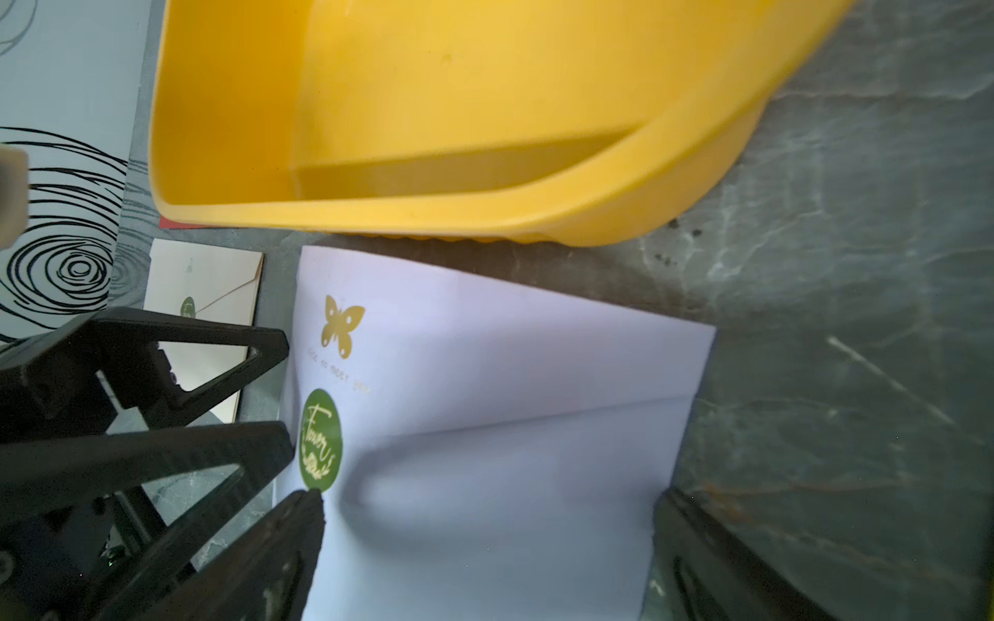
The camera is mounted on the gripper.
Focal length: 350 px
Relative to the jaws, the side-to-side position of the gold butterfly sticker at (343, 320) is 5.3 centimetres to the left.
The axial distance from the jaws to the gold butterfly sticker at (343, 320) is 4.7 centimetres.
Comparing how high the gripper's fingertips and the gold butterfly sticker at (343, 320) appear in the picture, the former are lower.
